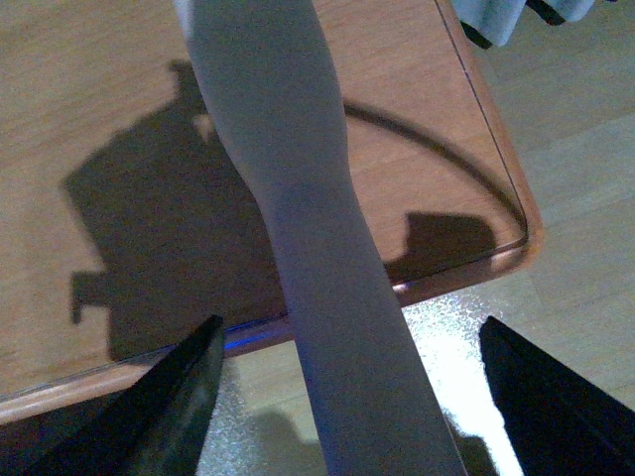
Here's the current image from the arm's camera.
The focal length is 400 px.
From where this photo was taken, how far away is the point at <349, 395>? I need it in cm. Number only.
8.7

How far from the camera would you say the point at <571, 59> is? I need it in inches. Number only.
24.9

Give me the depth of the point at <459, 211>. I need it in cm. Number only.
14.6

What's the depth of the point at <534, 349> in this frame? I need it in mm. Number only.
85

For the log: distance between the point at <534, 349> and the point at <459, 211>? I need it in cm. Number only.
7.0

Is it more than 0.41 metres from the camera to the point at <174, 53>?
No

